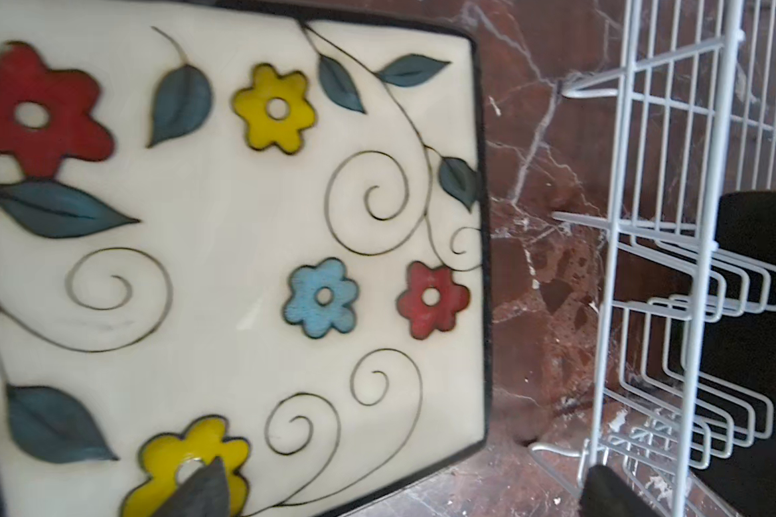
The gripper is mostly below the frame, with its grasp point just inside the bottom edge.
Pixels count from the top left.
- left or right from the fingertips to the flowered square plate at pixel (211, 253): Left
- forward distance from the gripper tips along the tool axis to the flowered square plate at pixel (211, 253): 10.4 centimetres
